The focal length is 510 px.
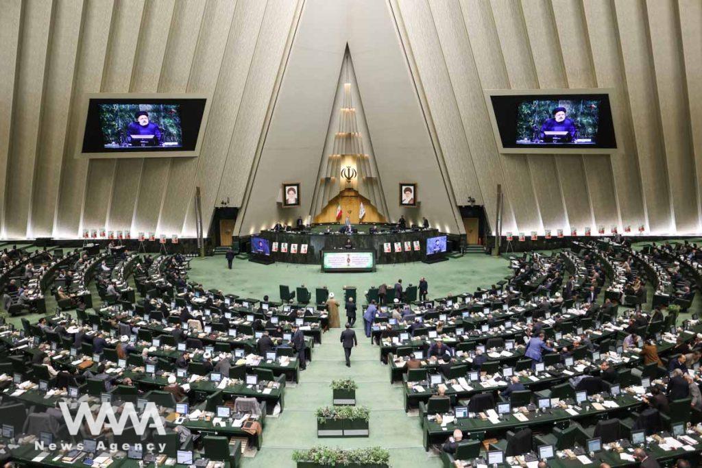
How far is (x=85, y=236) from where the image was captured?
1280 inches

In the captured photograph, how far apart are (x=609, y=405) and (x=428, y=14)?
23632mm

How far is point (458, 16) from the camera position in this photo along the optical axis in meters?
27.6

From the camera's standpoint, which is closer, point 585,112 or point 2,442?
point 2,442

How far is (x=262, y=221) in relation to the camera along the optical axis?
3431 cm

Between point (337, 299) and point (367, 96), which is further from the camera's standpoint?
point (367, 96)

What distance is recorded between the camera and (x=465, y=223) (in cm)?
3475

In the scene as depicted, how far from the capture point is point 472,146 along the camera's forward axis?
100ft

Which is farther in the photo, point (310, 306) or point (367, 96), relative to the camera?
point (367, 96)

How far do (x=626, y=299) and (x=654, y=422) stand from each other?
11.6 meters

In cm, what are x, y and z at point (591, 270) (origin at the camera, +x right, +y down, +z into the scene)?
(1074, 162, 2283)

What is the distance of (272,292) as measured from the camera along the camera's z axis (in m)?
23.4

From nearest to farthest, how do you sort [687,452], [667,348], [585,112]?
[687,452], [667,348], [585,112]

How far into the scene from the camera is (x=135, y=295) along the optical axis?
2233cm

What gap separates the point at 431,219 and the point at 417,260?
5209mm

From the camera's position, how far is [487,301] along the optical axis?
18703 mm

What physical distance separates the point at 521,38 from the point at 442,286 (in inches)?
552

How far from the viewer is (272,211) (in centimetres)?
3462

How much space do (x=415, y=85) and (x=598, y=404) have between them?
2300cm

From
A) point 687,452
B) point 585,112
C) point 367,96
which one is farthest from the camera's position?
point 367,96

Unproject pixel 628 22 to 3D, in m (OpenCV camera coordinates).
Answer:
(13.68, -10.45, 25.20)

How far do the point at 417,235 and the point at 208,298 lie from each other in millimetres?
15087

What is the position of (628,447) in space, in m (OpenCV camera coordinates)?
(4.81, 3.69, 8.84)
